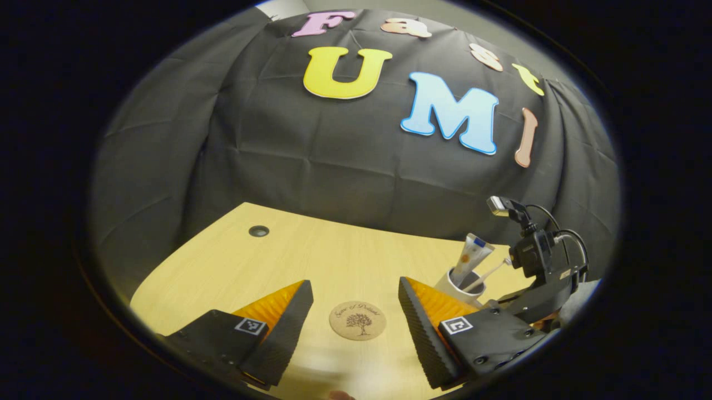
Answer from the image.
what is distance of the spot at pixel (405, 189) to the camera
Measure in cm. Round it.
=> 67 centimetres
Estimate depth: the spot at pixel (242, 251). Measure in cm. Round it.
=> 34 centimetres
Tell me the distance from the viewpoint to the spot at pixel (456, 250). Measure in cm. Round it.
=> 58 centimetres
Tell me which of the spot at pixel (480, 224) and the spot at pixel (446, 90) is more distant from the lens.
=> The spot at pixel (480, 224)
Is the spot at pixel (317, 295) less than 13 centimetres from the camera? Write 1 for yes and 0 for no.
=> 0
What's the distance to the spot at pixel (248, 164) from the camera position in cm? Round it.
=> 65 centimetres
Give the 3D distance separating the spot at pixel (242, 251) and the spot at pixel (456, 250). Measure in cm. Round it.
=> 69 centimetres
